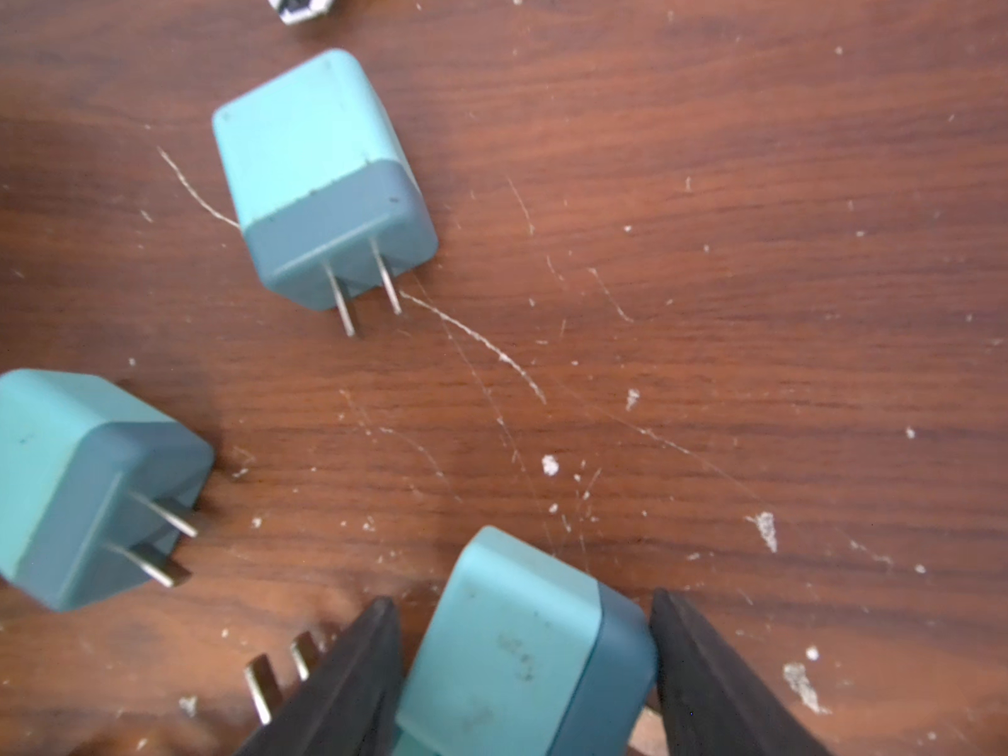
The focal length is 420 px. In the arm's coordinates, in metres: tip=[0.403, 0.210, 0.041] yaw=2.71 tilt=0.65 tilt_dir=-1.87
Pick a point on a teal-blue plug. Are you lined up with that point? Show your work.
Teal-blue plug: pixel (523, 654)
Spot straight below the gripper: (514, 622)
Error right in the image ≈ 0.003 m
Error up in the image ≈ -0.001 m
Image right, in the arm's axes = (cos(yaw), sin(yaw)) = (cos(2.71), sin(2.71)) = (-0.908, 0.418)
Image up, in the arm's axes = (-sin(yaw), cos(yaw)) = (-0.418, -0.908)
Move = error right × image right + error up × image up = 0.003 × (-0.908, 0.418) + (-0.001) × (-0.418, -0.908) = (-0.002, 0.002) m
Goal = tip + move = (0.403, 0.210) + (-0.002, 0.002) = (0.401, 0.212) m
Length of the move = √((-0.002)² + 0.002²) = 0.003 m
Lined up (within 0.02 m)? 0.003 < 0.02, so yes
